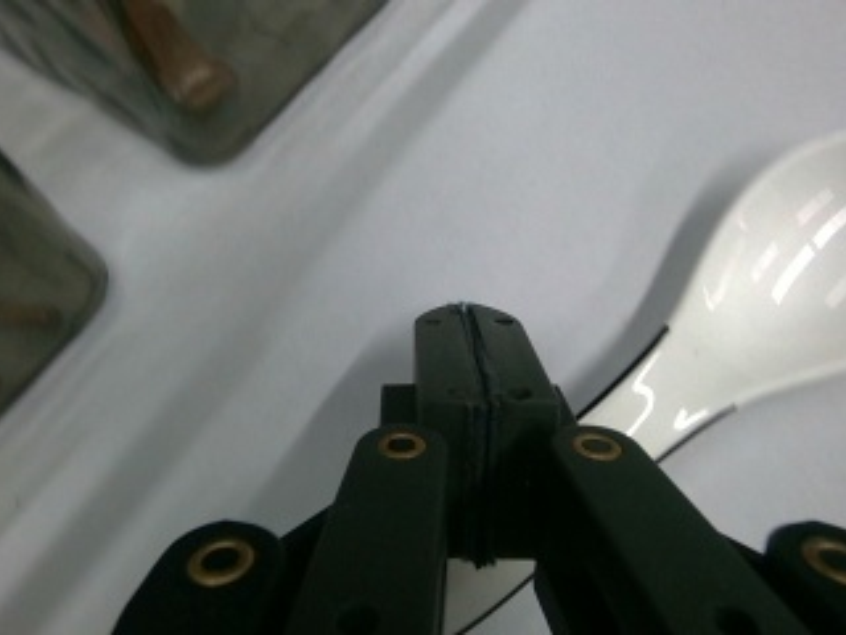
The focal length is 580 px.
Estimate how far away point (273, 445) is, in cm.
10.8
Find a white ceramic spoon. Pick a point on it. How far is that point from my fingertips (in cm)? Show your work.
Where the fingertips would meet: pixel (461, 355), depth ≈ 11.4 cm
White ceramic spoon: pixel (834, 271), depth ≈ 12.4 cm
Ahead = object depth - fingertip depth = 12.4 - 11.4 = 1.0 cm
Right of the fingertips ≈ 8.3 cm
Down from the fingertips ≈ -1.8 cm
Total distance = √(ahead² + right² + down²) = √(1.0² + 8.3² + (-1.8)²) = 8.6 cm
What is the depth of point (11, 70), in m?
0.14
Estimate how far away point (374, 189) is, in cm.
12.8
